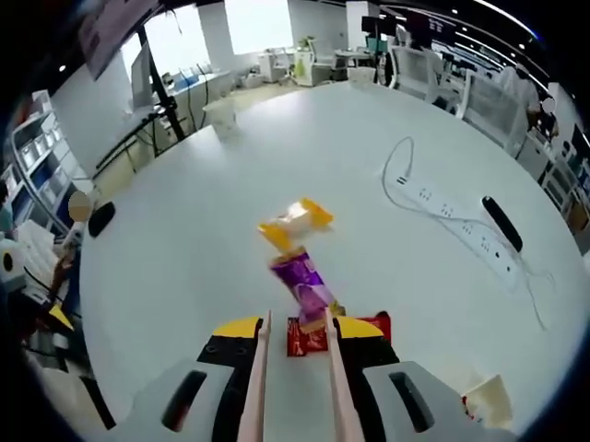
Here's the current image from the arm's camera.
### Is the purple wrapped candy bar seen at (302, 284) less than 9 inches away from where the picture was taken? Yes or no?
yes

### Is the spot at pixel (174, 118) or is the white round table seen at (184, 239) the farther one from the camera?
the spot at pixel (174, 118)

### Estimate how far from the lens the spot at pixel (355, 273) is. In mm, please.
around 195 millimeters

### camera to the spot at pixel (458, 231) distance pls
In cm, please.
around 20.8 centimeters

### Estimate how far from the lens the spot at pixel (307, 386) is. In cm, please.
around 13.4 centimeters

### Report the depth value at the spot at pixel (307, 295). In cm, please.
around 16.6 centimeters

